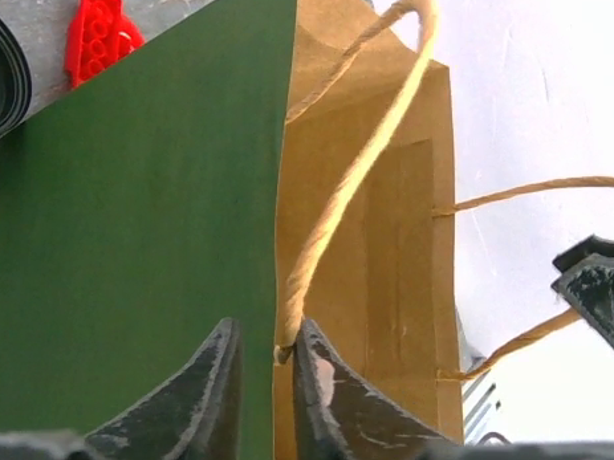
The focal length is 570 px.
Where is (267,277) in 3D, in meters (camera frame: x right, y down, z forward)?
(-0.012, 0.015, 0.173)

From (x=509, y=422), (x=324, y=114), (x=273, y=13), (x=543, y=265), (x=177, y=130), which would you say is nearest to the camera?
(x=273, y=13)

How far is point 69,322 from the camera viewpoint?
0.257m

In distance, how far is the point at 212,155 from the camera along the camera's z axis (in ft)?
0.663

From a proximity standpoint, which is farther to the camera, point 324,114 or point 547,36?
point 547,36

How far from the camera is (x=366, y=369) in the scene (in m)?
0.274

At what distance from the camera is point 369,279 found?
28.6 centimetres

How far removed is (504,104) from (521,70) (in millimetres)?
43

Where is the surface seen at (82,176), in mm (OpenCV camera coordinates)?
(-108, -25, 271)

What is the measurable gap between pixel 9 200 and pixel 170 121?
0.172 metres

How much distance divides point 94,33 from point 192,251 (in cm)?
29.0

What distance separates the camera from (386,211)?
11.32 inches

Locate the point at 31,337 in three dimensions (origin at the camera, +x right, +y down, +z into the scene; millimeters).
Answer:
(-142, 55, 283)

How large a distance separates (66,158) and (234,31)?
130 mm

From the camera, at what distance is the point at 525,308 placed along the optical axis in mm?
797

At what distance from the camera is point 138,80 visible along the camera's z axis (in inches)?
9.80

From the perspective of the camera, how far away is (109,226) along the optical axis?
24.5cm

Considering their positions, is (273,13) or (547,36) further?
(547,36)

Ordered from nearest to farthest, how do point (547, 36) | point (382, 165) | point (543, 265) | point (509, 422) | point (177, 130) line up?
1. point (177, 130)
2. point (382, 165)
3. point (547, 36)
4. point (543, 265)
5. point (509, 422)

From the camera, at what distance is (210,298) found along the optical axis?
0.621 feet

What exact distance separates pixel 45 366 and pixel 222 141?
0.151 meters

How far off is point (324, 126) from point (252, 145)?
13.4 cm

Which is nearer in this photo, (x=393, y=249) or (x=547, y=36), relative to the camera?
(x=393, y=249)
